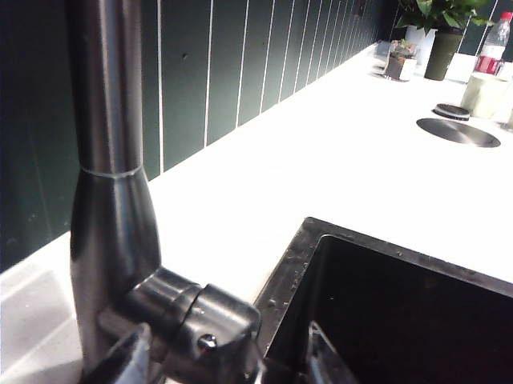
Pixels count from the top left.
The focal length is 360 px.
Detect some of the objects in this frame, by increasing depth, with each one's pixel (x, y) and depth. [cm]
black faucet: [206, 334]; 14.7 cm
black sink: [394, 314]; 37.8 cm
round metal lid: [450, 130]; 77.1 cm
white cup: [484, 94]; 88.6 cm
round metal lid: [451, 111]; 88.8 cm
plastic bottle: [493, 49]; 105.1 cm
small succulent pot: [401, 63]; 116.1 cm
green potted plant: [450, 18]; 122.1 cm

